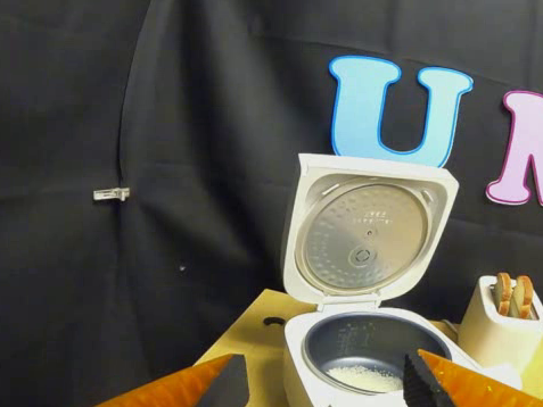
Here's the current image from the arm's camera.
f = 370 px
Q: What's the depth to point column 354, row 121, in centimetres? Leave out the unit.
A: 78.1
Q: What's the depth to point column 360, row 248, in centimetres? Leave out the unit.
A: 51.4
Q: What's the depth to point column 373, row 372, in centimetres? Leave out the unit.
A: 52.1
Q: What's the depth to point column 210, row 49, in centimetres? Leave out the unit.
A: 80.8
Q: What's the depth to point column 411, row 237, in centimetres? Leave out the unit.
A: 51.3
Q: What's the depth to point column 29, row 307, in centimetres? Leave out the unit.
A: 66.4
